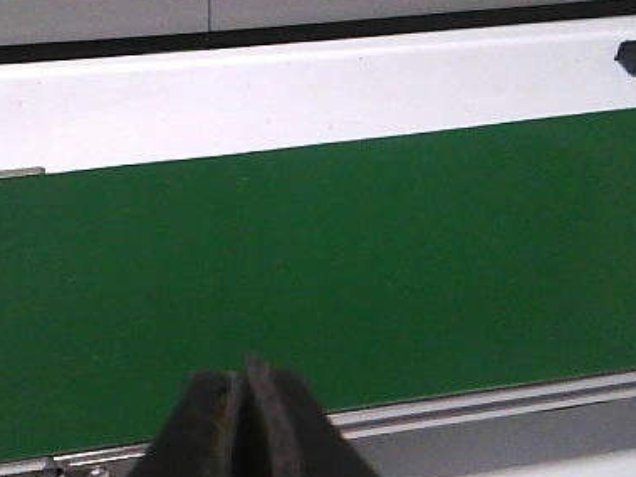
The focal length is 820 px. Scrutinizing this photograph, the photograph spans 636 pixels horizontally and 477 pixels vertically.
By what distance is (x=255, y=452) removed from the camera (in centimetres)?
10.6

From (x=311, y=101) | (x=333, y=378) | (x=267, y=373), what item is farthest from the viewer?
(x=311, y=101)

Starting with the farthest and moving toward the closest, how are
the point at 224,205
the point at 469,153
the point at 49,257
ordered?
the point at 469,153
the point at 224,205
the point at 49,257

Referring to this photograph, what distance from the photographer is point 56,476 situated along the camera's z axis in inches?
11.42

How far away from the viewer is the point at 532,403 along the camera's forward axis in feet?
1.108

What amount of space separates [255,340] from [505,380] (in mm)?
99

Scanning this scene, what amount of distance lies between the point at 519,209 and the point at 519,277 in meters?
0.042

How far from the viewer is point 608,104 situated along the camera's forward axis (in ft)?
1.854

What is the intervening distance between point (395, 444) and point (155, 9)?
347mm

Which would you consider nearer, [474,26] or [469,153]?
[469,153]

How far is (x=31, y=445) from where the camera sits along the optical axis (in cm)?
29.3

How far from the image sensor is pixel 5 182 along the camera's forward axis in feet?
1.243

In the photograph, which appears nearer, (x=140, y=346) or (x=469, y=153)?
(x=140, y=346)

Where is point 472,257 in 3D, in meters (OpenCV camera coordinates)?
(0.068, 0.008, 0.372)

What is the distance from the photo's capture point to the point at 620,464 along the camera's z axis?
38.7cm

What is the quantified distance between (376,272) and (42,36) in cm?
31.9

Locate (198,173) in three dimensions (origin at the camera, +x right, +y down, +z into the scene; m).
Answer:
(-0.058, -0.031, 0.395)

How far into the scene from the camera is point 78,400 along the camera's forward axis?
30.8cm

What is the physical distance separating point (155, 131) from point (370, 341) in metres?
0.243

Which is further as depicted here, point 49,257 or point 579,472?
point 579,472

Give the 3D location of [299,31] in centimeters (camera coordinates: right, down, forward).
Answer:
(-1.3, -14.8, 58.8)

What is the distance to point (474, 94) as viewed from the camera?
0.564 metres

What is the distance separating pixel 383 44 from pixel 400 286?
285 millimetres
